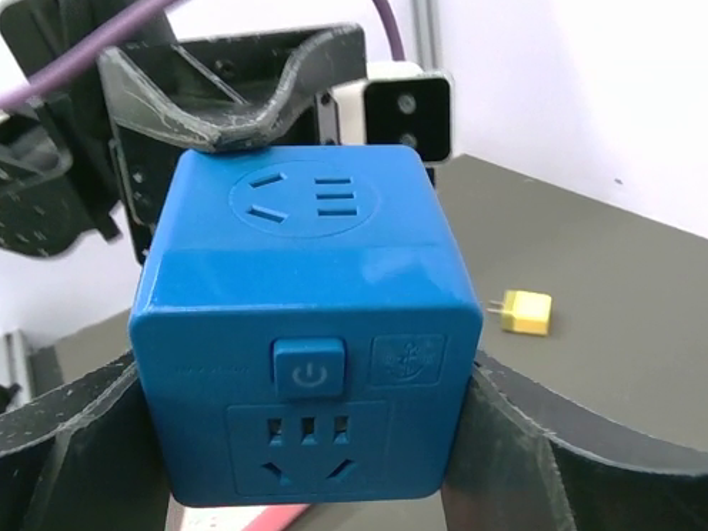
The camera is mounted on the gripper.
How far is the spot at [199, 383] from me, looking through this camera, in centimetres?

Along the camera's viewing axis, the spot at [199, 383] is 9.6 centimetres out.

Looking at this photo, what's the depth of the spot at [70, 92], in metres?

Measured from the camera, the spot at [70, 92] is 0.250 metres away.

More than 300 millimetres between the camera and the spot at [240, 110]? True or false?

False.

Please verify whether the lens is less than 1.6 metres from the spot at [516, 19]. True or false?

True.

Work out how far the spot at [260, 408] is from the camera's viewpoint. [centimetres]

The spot at [260, 408] sits 10.0 centimetres from the camera.

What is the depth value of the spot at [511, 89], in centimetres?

Measured from the camera, the spot at [511, 89] is 82.3 centimetres away.

